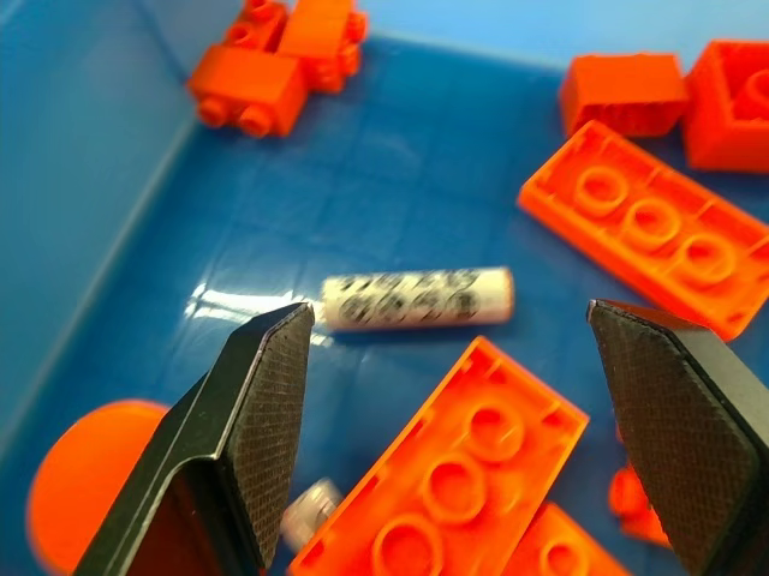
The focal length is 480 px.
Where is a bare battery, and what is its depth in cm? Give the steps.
Position in the image: (417, 297)
Endpoints: (412, 271), (415, 327)
Size in pixels = √((415 - 412)² + (327 - 271)²) = 56 px
Physical size ≈ 1.6 cm
Depth = focal length × physical size / size in pixels = 480 × 1.6 / 56 = 13.7 cm
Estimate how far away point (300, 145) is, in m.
0.168
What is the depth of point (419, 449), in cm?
11.3
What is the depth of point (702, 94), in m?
0.146
